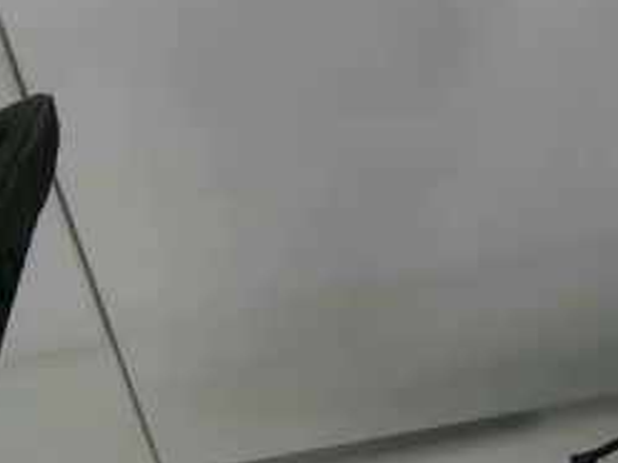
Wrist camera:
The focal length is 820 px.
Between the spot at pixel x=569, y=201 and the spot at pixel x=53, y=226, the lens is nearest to the spot at pixel x=53, y=226.
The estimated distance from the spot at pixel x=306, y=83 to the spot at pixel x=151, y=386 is 25.1 cm.
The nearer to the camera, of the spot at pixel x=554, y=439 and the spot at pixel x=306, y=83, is the spot at pixel x=306, y=83.
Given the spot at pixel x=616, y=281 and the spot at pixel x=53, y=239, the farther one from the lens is the spot at pixel x=616, y=281.
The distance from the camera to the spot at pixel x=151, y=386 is 49.7 cm.
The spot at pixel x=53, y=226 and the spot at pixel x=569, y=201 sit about 25.5 cm from each other.
